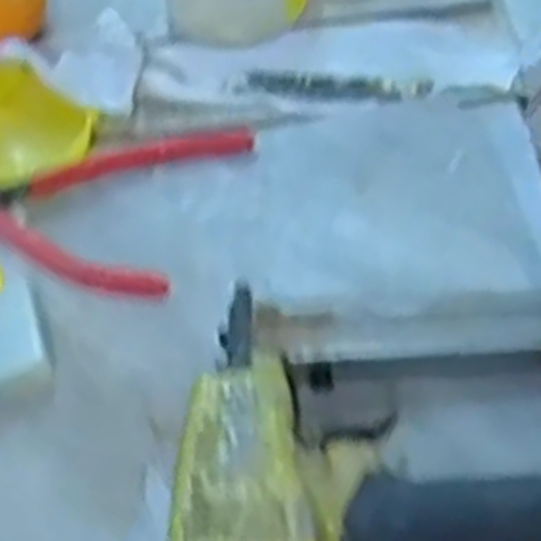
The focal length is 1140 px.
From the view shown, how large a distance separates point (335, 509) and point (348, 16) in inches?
11.70

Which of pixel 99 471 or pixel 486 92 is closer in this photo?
pixel 99 471

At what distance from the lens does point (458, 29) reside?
0.58 meters

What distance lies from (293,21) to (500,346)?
0.734ft

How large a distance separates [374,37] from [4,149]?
195 millimetres

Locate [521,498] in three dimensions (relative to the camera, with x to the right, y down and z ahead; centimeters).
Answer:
(8.2, 7.4, 37.9)

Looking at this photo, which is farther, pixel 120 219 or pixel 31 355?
pixel 120 219

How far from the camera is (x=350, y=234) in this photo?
493 mm

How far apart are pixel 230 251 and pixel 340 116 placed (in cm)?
9.7

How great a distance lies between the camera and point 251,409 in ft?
1.30

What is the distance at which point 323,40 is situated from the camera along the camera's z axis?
1.895 ft

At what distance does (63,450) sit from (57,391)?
2.6cm

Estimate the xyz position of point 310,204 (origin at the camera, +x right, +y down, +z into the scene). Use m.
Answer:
(0.018, -0.030, 0.507)

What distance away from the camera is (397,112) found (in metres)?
0.54

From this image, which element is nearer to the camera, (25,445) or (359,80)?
(25,445)

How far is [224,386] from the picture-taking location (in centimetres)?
40.4

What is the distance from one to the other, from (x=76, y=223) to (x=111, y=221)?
15 millimetres

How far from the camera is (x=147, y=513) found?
1.403 ft

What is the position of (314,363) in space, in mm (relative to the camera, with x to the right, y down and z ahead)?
(17, 35, 434)

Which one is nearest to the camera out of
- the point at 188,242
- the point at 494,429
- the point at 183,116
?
the point at 494,429

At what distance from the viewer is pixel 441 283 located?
47.5 cm

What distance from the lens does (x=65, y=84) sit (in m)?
0.56

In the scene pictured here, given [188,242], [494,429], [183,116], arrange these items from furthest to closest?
[183,116] → [188,242] → [494,429]
